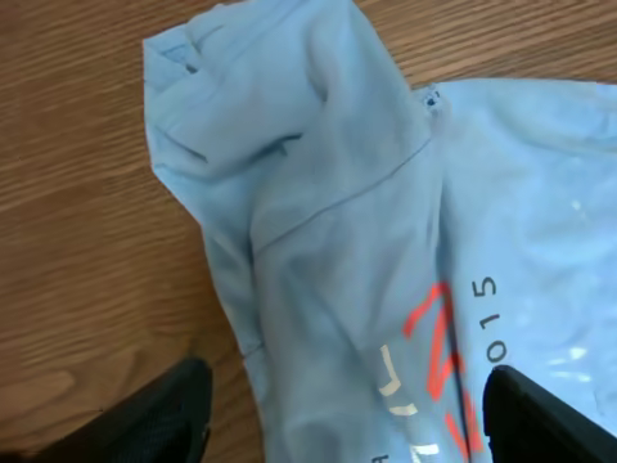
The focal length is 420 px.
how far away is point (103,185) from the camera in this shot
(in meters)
Maybe 0.225 m.
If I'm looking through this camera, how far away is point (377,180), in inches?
It's 8.1 in away.
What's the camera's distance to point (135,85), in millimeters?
About 220 mm.
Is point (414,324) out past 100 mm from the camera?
Yes.
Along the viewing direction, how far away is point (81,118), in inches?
8.8 in from the camera.
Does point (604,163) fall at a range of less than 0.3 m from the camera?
Yes.
